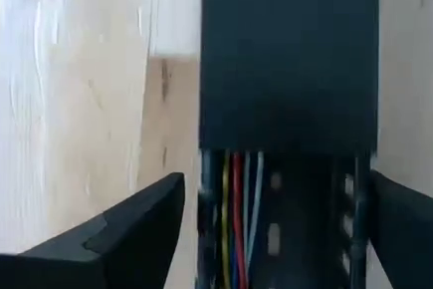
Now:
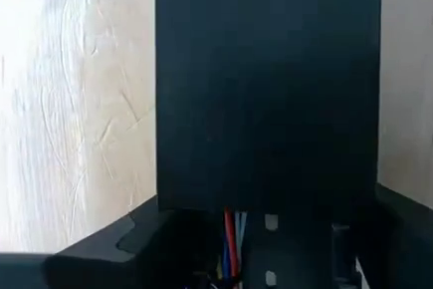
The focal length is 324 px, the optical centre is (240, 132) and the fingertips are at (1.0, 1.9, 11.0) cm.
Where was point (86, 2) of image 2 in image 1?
out of view
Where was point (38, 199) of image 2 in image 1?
out of view
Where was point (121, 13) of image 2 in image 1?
[96, 10]
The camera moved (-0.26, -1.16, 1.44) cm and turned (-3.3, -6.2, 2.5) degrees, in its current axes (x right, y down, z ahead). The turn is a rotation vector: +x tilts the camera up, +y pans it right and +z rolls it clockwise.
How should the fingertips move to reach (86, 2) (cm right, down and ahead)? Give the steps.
Same point in image 1: out of view, so can't triangulate
Depth ≈ 14.0 cm
Right of the camera ≈ -6.8 cm
Down from the camera ≈ -5.7 cm
From the fingertips = (right, down, depth) − fingertips = (-6.8, -5.7, 14.0) − (1.0, 1.9, 11.0) = (-7.8, -7.6, 3.0) cm
Between the fingers? no
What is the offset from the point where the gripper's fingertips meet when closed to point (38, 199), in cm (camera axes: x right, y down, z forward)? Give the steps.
Same point in image 1: out of view, so can't triangulate
Depth ≈ 14.9 cm
Right of the camera = (x − centre x) × depth / focal length = (38 − 240) × 14.9 / 324 = -9.3 cm
Down from the camera = (y − centre y) × depth / focal length = (199 − 132) × 14.9 / 324 = 3.1 cm
From the fingertips = (right, down, depth) − fingertips = (-9.3, 3.1, 14.9) − (1.0, 1.9, 11.0) = (-10.3, 1.2, 3.9) cm
Between the fingers? no
